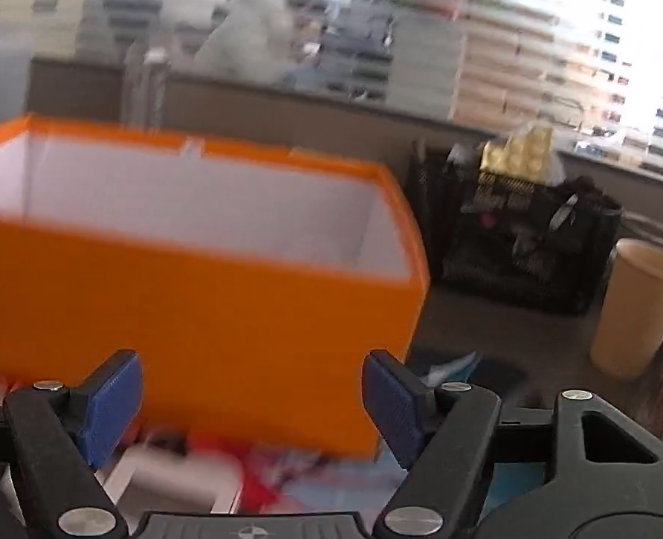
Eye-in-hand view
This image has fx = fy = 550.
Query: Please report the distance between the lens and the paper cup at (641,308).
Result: 38 cm
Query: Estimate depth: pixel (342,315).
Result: 24 cm
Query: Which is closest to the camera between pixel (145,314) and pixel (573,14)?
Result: pixel (145,314)
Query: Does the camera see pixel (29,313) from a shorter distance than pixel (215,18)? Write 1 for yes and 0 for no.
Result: 1
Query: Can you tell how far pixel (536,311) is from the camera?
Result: 49 cm
